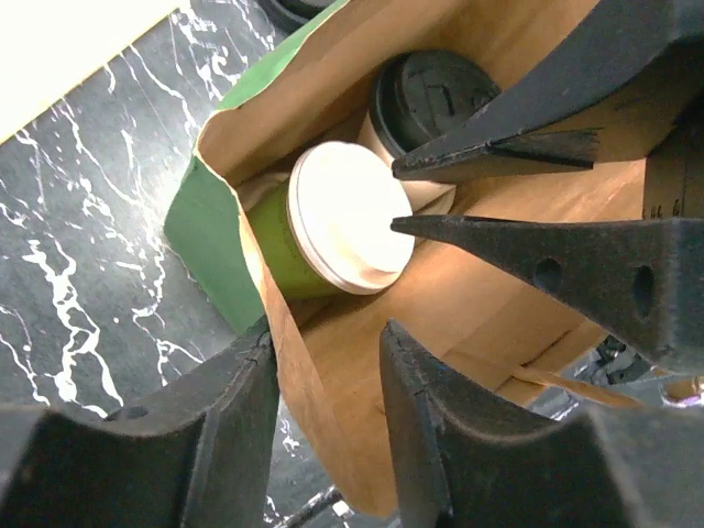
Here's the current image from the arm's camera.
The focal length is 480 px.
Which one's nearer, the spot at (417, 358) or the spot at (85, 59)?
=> It's the spot at (417, 358).
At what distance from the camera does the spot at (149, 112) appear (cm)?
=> 36 centimeters from the camera.
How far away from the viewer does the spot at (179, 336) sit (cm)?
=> Roughly 36 centimeters.
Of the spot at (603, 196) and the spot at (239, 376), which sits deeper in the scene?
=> The spot at (603, 196), it's more distant.
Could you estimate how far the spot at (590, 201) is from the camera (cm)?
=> Roughly 24 centimeters from the viewpoint.
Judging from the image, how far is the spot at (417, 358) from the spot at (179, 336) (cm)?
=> Just about 30 centimeters.
